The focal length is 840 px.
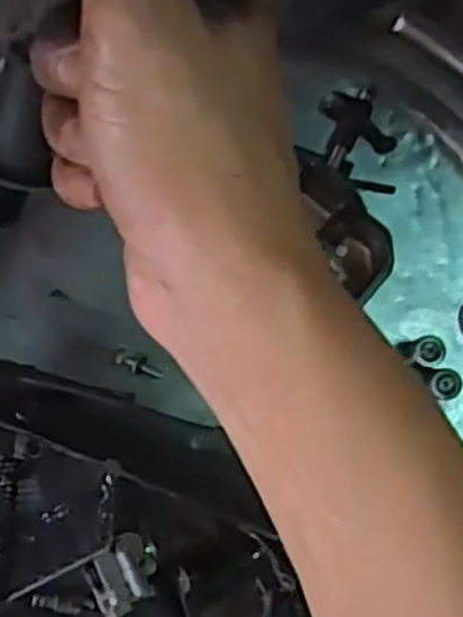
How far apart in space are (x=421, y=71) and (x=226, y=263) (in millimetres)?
416

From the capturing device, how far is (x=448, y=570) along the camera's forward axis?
0.646ft

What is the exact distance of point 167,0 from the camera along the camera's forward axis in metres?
0.21

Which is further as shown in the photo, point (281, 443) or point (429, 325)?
point (429, 325)

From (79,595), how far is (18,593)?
44mm

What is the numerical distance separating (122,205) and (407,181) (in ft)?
1.35

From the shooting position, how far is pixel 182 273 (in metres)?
0.22

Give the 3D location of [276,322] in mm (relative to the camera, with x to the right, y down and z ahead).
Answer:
(11, 4, 210)

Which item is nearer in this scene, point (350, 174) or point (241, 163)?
point (241, 163)

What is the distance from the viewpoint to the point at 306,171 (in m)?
0.53

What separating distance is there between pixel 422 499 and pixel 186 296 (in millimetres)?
78

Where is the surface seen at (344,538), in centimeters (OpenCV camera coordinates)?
(2.9, 5.8, 21.1)

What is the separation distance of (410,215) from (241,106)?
397 mm

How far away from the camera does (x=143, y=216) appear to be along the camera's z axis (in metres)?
0.22

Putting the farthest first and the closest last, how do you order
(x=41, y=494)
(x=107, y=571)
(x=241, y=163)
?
(x=41, y=494) > (x=107, y=571) > (x=241, y=163)

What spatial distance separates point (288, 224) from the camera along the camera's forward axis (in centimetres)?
21.9

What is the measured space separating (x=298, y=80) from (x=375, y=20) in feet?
0.23

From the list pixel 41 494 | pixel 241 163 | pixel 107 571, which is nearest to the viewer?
pixel 241 163

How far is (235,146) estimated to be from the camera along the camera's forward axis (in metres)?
0.21

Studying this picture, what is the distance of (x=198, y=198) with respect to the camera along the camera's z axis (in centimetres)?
21.1

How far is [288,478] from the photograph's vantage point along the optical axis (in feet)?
0.73

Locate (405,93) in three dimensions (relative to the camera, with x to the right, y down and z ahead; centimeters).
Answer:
(11.2, -13.8, 59.2)
